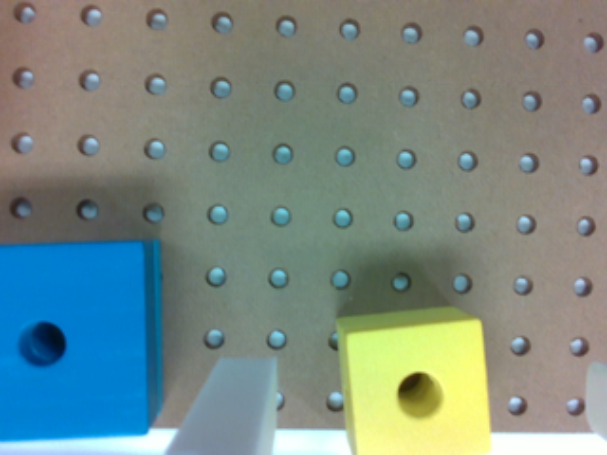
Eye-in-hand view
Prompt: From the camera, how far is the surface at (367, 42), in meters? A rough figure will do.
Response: 0.23 m.

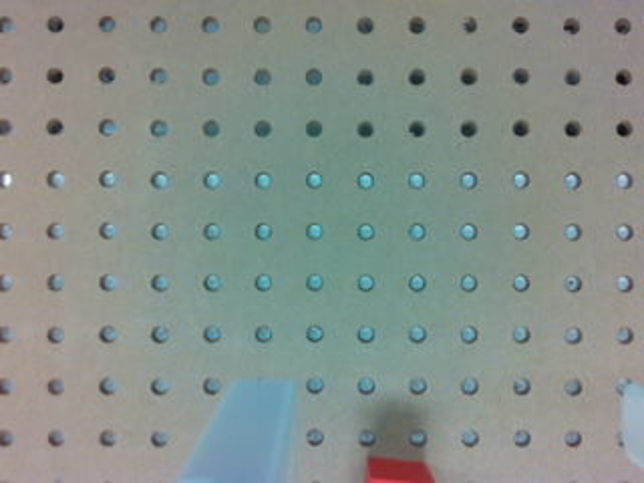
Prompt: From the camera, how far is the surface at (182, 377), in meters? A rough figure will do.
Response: 0.30 m.

